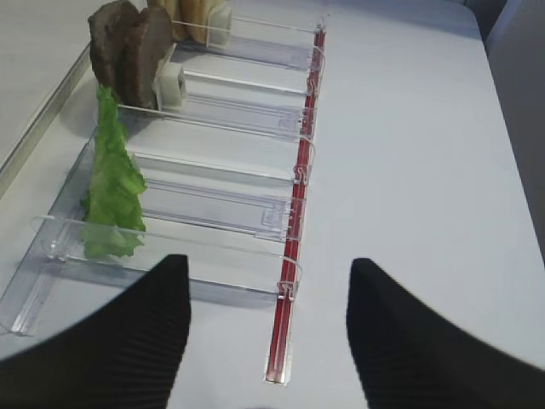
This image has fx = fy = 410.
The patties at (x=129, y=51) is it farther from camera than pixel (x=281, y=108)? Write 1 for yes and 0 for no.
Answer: 0
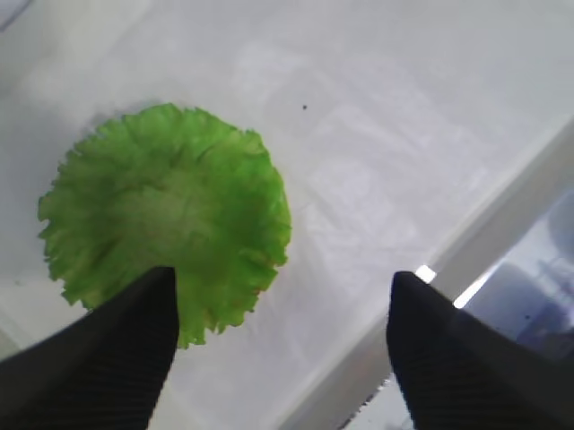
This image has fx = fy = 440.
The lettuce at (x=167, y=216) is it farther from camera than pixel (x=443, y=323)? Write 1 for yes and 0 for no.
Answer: 1
